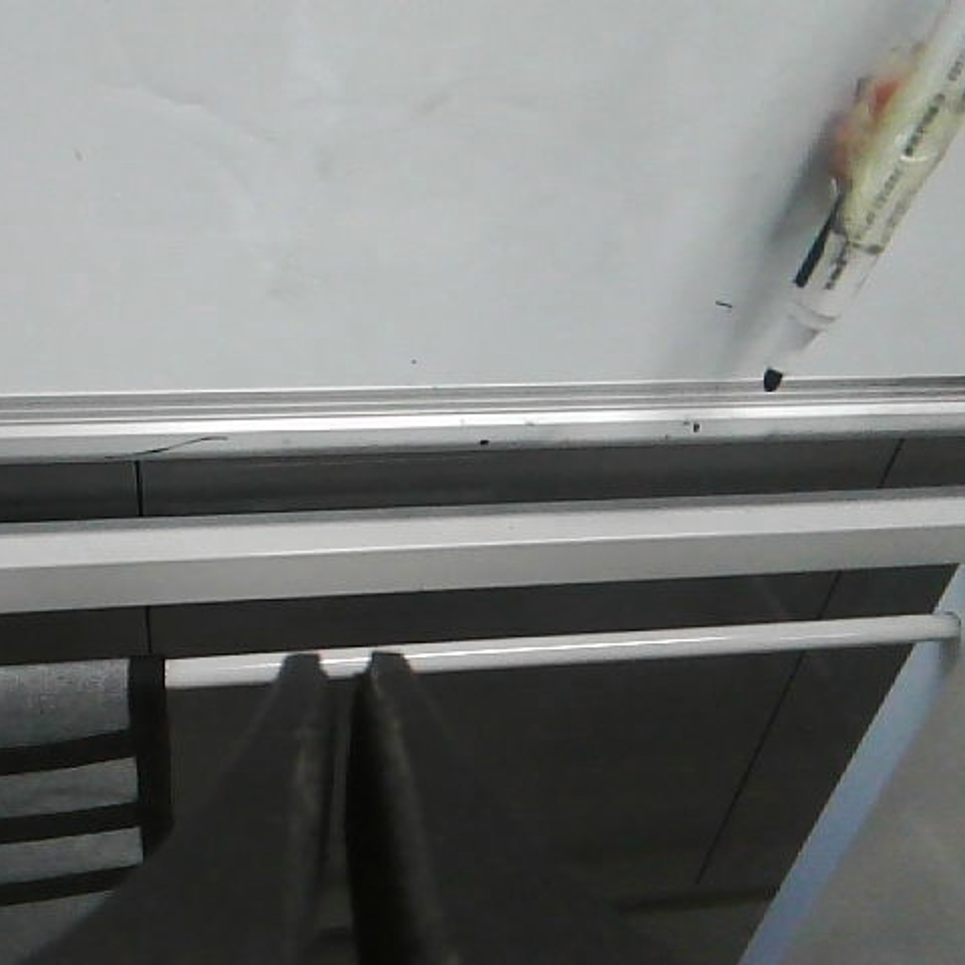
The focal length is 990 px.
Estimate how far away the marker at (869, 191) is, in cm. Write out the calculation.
Physical size ≈ 2.0 cm
Edges: (832, 170), (905, 212)
Apparent size = √((905 - 832)² + (212 - 170)²) = 84 px
Depth = focal length × physical size / apparent size = 990 × 2.0 / 84 = 23.6 cm
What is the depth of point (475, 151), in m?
0.238
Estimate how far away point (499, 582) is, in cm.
31.8
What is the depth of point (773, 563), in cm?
33.2
